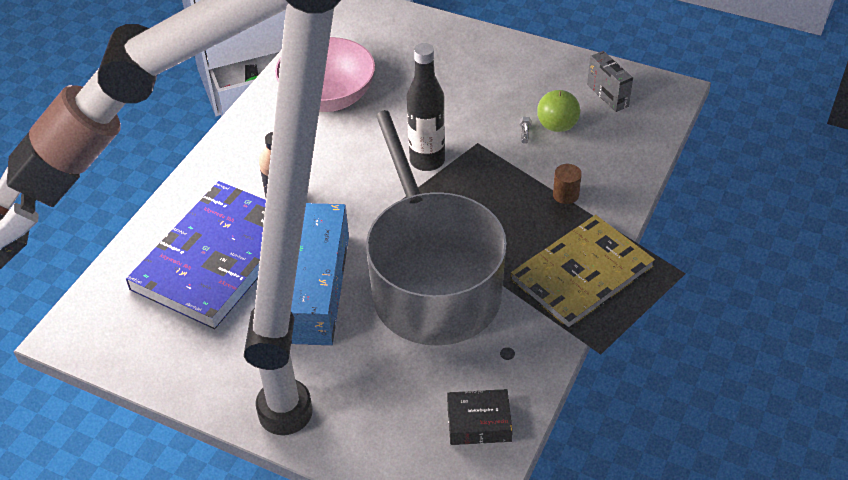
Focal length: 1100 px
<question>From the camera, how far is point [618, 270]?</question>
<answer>165 cm</answer>
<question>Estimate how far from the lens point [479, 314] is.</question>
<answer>157 cm</answer>
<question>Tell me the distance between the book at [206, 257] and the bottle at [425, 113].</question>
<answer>41 cm</answer>
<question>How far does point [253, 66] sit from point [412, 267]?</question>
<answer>153 cm</answer>
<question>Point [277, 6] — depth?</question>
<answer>100 cm</answer>
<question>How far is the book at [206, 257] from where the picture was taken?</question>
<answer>168 cm</answer>
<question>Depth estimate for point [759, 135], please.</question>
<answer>288 cm</answer>
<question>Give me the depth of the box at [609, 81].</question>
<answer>189 cm</answer>
